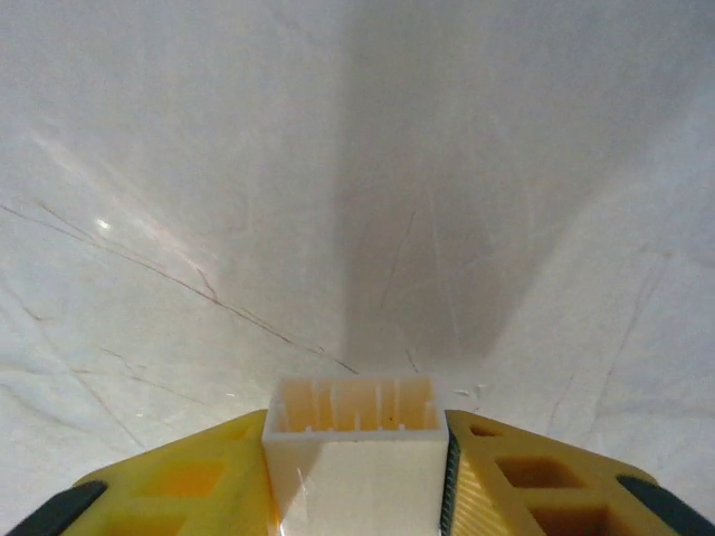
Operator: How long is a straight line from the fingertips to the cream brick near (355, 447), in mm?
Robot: It measures 17 mm.
